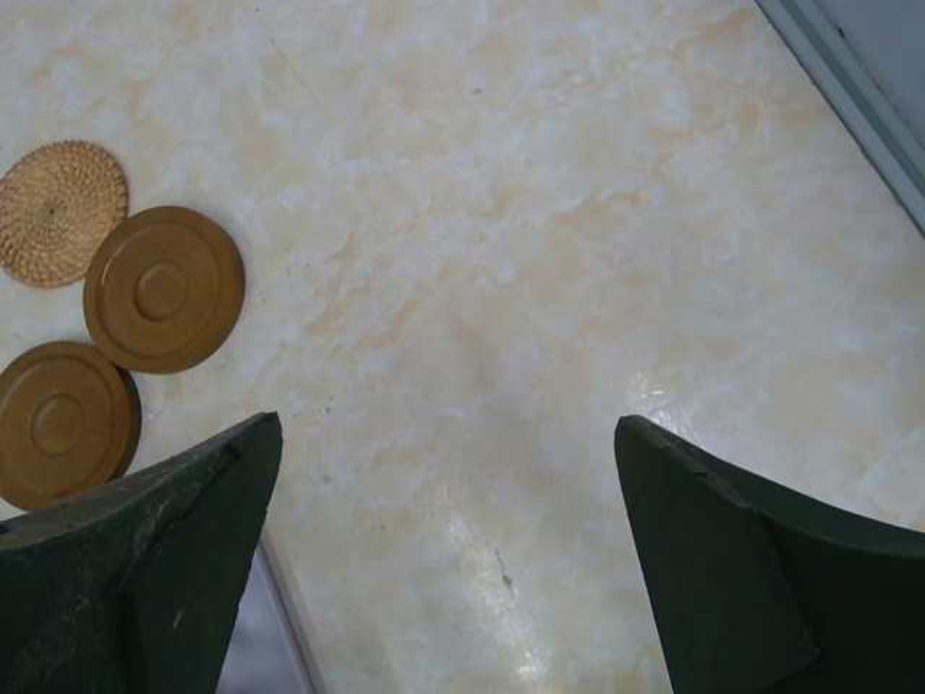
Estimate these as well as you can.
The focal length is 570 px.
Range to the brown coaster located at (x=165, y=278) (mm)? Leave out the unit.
362
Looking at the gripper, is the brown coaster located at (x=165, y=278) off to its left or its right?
left
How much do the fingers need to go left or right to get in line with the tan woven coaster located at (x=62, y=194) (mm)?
left: 272
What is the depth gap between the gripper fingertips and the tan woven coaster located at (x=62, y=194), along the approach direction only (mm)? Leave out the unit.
253
